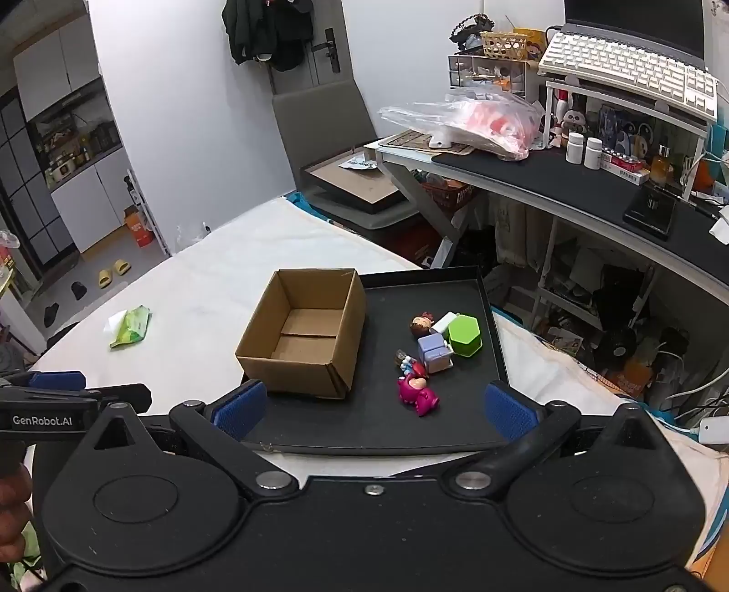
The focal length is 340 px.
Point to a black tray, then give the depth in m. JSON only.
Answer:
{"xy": [387, 423], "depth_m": 0.457}

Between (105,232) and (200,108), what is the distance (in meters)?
1.685

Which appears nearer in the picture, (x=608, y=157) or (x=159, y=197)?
(x=608, y=157)

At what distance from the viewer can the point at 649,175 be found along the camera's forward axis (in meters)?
0.445

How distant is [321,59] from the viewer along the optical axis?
1.223 metres

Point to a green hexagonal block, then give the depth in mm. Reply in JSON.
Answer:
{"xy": [464, 334], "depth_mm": 490}

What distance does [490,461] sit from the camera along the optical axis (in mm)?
62

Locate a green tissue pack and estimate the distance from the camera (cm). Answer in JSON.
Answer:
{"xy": [130, 326], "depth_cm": 63.8}

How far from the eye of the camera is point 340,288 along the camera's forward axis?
0.587 meters

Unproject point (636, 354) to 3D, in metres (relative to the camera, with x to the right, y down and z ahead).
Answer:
(0.651, 0.134, 0.653)

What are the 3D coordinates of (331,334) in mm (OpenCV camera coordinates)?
(-74, 57, 580)

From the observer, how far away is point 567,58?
1.387 feet

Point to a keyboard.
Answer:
(633, 68)

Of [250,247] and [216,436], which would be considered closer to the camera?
[216,436]

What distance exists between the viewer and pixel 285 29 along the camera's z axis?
1.096 m

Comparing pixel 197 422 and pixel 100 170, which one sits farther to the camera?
pixel 100 170

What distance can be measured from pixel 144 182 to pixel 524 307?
190.1 cm

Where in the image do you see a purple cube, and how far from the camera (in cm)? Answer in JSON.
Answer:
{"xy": [433, 349], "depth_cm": 49.1}

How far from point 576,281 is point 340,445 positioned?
0.744 meters

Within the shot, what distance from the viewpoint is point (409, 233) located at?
104.8 cm

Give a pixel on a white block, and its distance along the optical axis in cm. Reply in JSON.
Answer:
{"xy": [444, 322], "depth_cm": 53.4}

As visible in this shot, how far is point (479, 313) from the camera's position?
0.578 metres

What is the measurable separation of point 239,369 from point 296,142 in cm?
85.5
